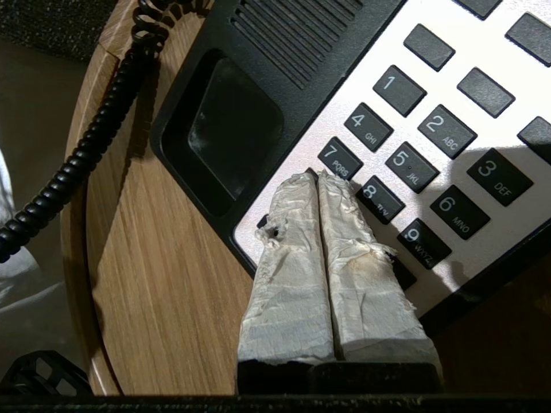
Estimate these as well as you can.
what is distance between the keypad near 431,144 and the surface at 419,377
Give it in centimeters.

7.5 cm.

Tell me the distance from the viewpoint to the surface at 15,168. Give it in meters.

0.387 m.

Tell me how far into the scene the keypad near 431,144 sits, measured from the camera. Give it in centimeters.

11.6 cm.

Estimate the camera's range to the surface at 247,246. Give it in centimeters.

15.9 cm.

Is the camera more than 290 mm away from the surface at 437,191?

No.

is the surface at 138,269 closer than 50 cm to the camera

Yes.

